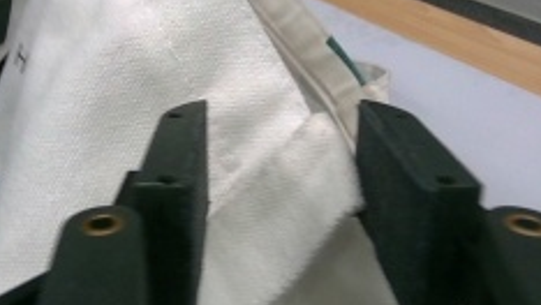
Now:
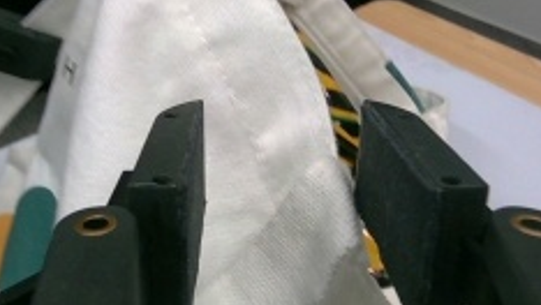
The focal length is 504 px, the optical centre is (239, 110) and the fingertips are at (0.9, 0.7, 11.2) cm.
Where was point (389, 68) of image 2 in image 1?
[330, 43]
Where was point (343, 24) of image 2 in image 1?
[284, 1]
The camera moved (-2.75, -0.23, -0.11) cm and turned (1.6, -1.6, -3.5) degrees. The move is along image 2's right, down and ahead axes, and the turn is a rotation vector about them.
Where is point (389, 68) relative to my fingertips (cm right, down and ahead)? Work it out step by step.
Match in image 1: (330, 43)
Lens distortion: small
Corrected for the turn = (330, 43) rotated by (-1.6, 1.6, 3.5) degrees = (348, 63)
Parallax in x = 348 − 389 = -41 px
Pixels from centre = 348 − 239 = 109 px
Depth = (focal length × move right − pixels from centre × move ahead) / parallax = (504 × (-2.75) − 109 × (-0.11)) / (-41) = (-1386 − (-11.99)) / (-41) = -1374.01 / (-41) = 33.5 cm
Right of the camera = (x − centre x) × depth / focal length = (389 − 239) × 33.5 / 504 = 10.0 cm
Down from the camera = (y − centre y) × depth / focal length = (68 − 110) × 33.5 / 504 = -2.8 cm
From the fingertips = (right, down, depth) − fingertips = (10.0, -2.8, 33.5) − (0.9, 0.7, 11.2) = (9.1, -3.5, 22.3) cm
If I closed now, would that point be between the fingertips? no
